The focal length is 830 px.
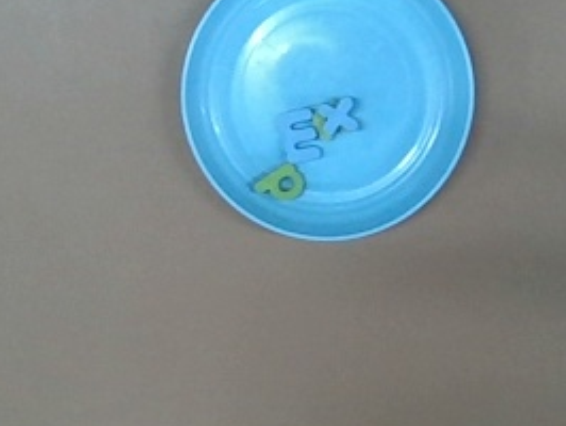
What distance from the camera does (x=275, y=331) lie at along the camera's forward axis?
62.2 centimetres

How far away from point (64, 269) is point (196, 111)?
0.16m

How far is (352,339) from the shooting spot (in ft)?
2.04

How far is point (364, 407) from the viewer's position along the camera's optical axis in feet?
2.07

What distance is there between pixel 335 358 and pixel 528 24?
0.28 meters

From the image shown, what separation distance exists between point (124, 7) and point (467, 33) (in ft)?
0.79

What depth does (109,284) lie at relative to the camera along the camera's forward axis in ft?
2.04

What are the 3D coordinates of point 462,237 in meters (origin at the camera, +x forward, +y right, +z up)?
(0.602, 0.132, -0.018)

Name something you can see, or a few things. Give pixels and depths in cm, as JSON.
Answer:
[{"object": "blue plate", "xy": [362, 41], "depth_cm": 57.2}]

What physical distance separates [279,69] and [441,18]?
0.383 feet

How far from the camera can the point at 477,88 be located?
58.1 centimetres

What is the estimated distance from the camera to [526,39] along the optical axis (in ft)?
1.88

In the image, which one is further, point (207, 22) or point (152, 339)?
point (152, 339)

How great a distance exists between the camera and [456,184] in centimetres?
59.5

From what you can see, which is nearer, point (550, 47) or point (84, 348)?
point (550, 47)

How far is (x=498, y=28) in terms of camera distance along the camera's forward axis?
572 mm

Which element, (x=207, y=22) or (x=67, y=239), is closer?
(x=207, y=22)

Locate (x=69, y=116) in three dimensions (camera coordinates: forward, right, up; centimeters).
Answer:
(59.7, -15.4, 7.0)
